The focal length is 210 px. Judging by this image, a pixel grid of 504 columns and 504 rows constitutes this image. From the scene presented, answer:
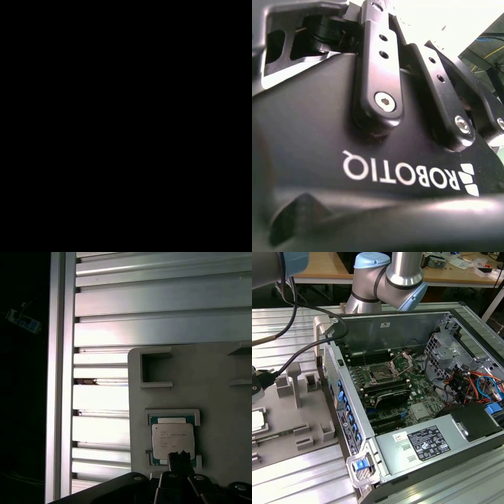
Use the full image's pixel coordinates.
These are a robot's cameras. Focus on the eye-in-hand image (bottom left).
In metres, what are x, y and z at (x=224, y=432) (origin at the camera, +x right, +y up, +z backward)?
(0.098, -0.055, -0.211)

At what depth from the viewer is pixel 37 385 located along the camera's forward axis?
48.39 inches

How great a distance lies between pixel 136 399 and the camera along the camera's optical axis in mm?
233

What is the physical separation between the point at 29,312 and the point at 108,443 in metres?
1.290

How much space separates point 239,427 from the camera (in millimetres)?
209

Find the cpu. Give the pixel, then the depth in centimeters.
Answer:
(171, 437), 21.2 centimeters

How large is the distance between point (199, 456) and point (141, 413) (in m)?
0.071

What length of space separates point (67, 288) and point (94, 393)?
0.137 m

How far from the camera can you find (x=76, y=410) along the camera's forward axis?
256mm

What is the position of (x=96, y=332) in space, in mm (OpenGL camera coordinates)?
(-36, 56, -254)

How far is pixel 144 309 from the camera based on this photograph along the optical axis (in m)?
0.245

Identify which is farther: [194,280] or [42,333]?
[42,333]

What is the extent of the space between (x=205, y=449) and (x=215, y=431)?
0.021 metres

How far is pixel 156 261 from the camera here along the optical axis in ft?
0.804

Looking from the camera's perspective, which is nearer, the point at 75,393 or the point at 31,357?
the point at 75,393

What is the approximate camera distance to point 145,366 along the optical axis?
23.2cm

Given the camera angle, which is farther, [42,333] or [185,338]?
[42,333]

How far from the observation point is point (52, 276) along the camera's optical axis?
0.260m
